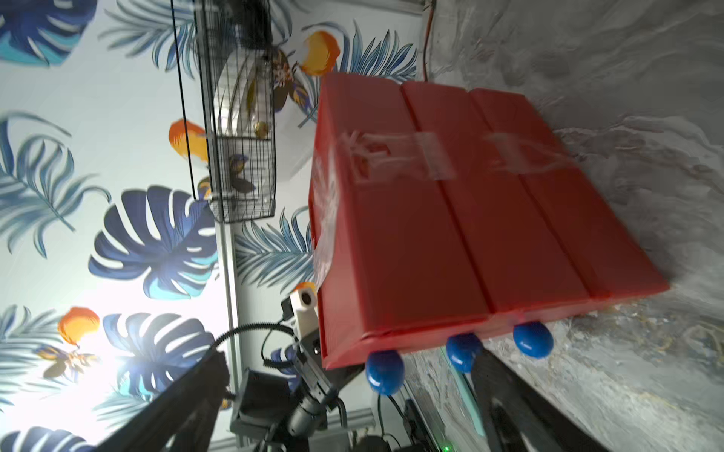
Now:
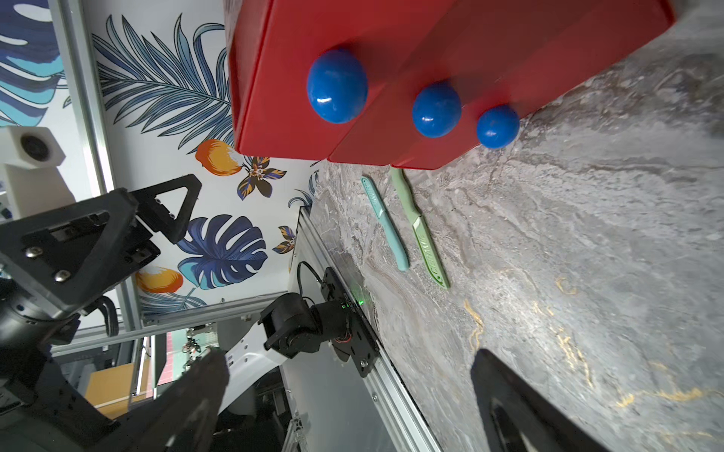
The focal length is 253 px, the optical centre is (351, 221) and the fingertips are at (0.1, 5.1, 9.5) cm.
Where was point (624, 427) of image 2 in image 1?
out of view
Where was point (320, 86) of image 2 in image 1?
[372, 376]
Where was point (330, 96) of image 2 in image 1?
[379, 382]
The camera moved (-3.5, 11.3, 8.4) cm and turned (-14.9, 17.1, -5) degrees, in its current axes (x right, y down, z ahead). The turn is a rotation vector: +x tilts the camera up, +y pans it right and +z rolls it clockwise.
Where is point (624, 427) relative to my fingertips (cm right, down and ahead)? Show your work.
Match in image 1: out of view, so can't triangulate
Estimated depth ~ 17.7 cm
Right of the camera ~ 19.1 cm
Down from the camera ~ 13.5 cm
Offset = (right, down, depth) - fingertips = (19.1, 13.5, 17.7) - (0.1, 5.1, 9.5) = (19.0, 8.4, 8.2) cm
Is that point where the fingertips would close? no
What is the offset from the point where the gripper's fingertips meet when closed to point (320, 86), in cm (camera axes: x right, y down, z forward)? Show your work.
Match in image 1: (372, 376)
Lens distortion: small, but non-square pixels can throw off triangulation
Estimated depth ~ 11.9 cm
Right of the camera ~ -1.4 cm
Down from the camera ~ -5.9 cm
Offset = (right, down, depth) - fingertips = (-1.4, -5.9, 11.9) - (0.1, 5.1, 9.5) = (-1.5, -11.0, 2.4) cm
Is that point where the fingertips would close? no
